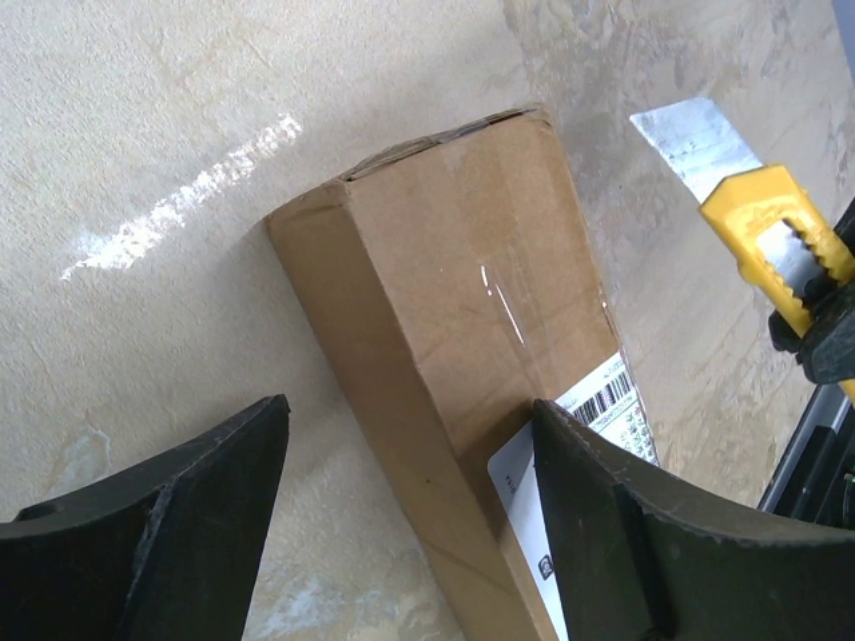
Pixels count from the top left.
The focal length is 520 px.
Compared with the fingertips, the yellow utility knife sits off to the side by 9.5 centimeters right.
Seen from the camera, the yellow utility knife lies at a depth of 13.9 centimeters.
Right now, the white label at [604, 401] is 6.5 centimeters from the gripper tips.
